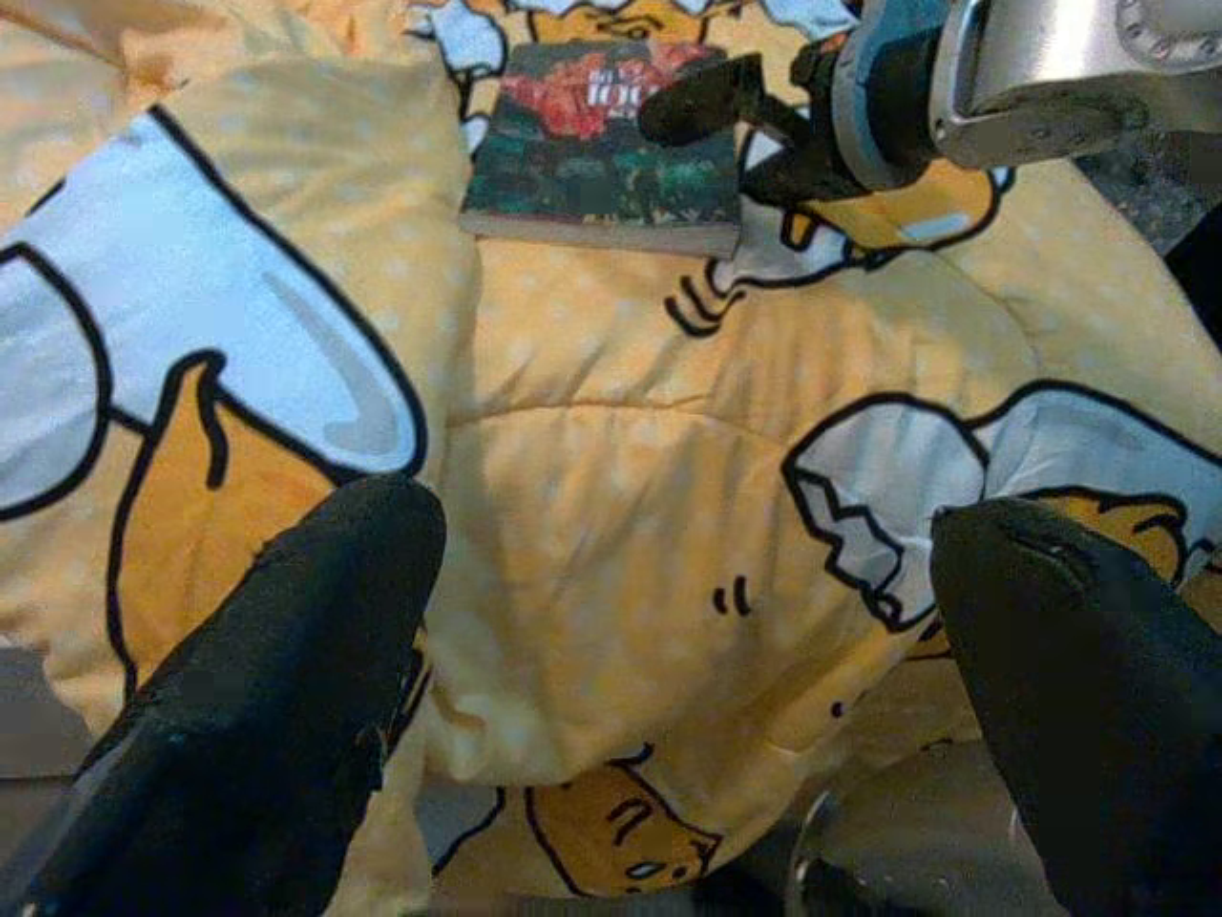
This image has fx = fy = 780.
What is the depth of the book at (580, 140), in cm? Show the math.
Real size ≈ 13.9 cm
Opposite edges: (488, 133), (734, 152)
Size in the image = √((734 − 488)² + (152 − 133)²) = 247 px
Distance from the camera = focal length × real size / size in the image = 780 × 13.9 / 247 = 43.9 cm
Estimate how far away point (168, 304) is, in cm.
28.9
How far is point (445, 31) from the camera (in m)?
0.524
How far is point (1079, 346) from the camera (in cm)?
39.6
